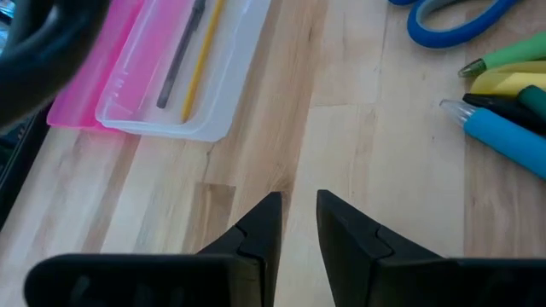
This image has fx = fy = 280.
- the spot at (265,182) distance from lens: 181 mm.
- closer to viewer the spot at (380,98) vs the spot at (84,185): The spot at (380,98).
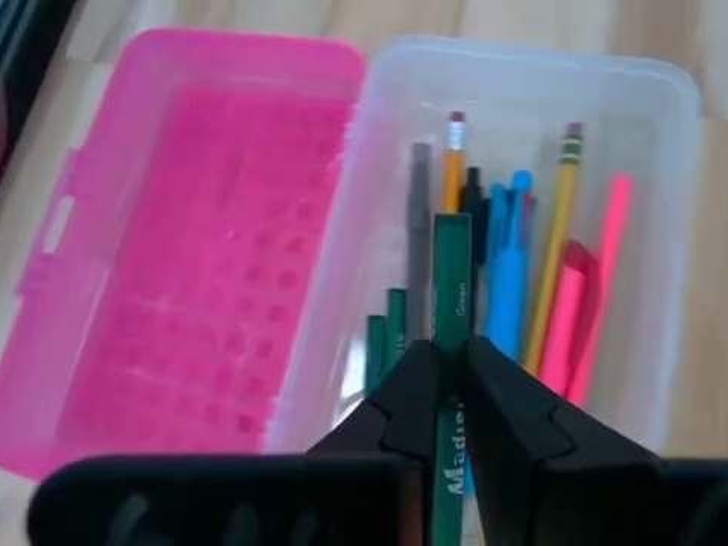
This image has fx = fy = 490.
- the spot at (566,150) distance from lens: 207 mm.
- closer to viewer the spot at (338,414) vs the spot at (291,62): The spot at (338,414).
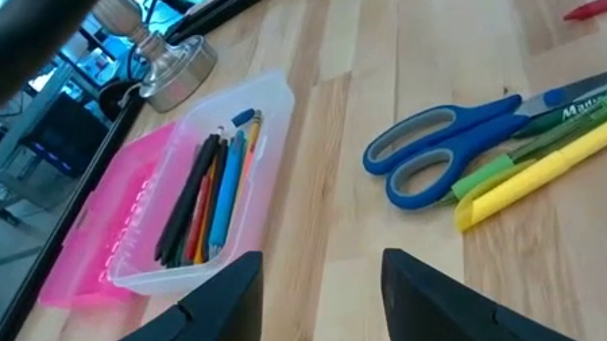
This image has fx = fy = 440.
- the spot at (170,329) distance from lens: 64 mm.
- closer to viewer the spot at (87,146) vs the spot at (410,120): The spot at (410,120).
